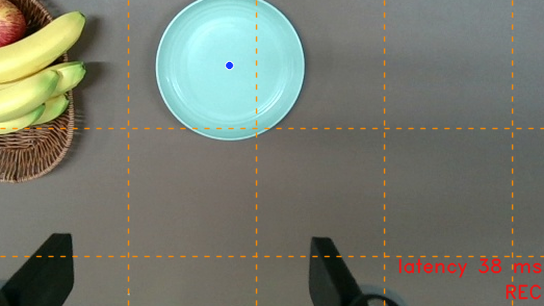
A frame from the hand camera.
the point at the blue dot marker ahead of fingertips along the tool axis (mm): 407
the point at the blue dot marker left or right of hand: right
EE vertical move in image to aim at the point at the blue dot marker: up
